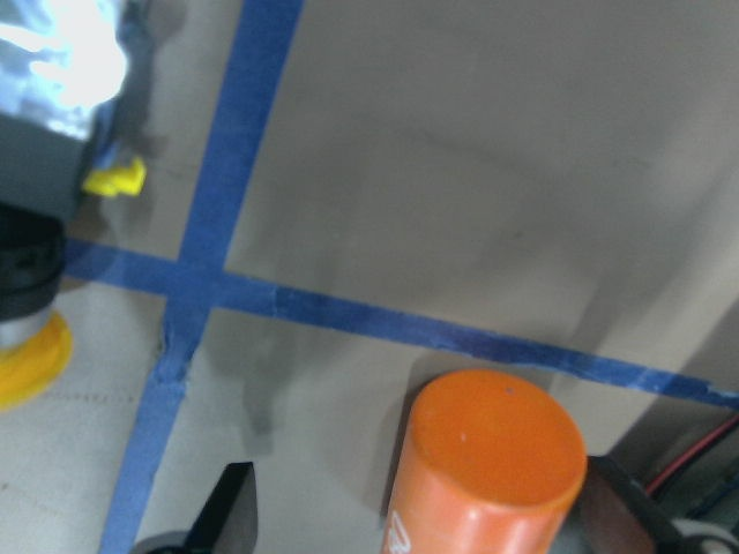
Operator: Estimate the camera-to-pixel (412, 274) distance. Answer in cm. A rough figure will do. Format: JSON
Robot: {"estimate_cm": 14}
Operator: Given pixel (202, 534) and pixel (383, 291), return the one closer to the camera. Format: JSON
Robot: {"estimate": "pixel (202, 534)"}
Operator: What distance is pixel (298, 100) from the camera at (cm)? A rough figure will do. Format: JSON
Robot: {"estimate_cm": 11}
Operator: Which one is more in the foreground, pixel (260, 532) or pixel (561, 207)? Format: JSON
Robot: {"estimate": "pixel (561, 207)"}
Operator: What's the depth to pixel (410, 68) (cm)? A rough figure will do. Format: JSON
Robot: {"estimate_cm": 11}
